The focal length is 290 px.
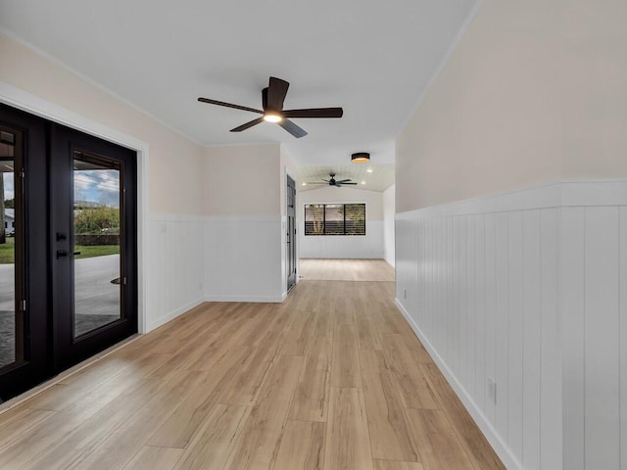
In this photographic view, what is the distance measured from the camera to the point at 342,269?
26.0ft

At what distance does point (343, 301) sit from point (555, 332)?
356 cm

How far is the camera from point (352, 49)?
2096 mm

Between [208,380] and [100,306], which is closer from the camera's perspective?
[208,380]

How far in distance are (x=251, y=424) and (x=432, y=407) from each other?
3.63ft

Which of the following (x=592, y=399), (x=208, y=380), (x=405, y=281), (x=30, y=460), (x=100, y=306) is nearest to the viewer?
(x=592, y=399)

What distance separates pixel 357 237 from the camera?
420 inches

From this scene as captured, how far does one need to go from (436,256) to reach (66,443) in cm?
263

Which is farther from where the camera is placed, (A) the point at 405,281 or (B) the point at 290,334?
(A) the point at 405,281

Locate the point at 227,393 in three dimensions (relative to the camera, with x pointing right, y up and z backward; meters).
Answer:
(-0.59, -1.08, -2.00)

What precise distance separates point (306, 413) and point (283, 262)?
292cm

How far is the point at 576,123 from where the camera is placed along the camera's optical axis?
100cm

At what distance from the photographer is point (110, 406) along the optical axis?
185 cm

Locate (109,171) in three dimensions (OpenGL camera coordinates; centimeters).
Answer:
(-199, 62, -284)

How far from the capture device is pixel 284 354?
8.52ft

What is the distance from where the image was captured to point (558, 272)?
102 cm

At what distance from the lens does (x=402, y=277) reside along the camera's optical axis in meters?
3.86

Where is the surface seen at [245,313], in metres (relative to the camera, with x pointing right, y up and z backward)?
(-0.90, -1.04, -3.87)

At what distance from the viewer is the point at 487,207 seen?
1.51 m

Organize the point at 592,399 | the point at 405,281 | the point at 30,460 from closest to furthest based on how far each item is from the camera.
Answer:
the point at 592,399, the point at 30,460, the point at 405,281

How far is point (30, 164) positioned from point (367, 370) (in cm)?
291

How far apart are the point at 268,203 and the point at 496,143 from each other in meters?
3.37
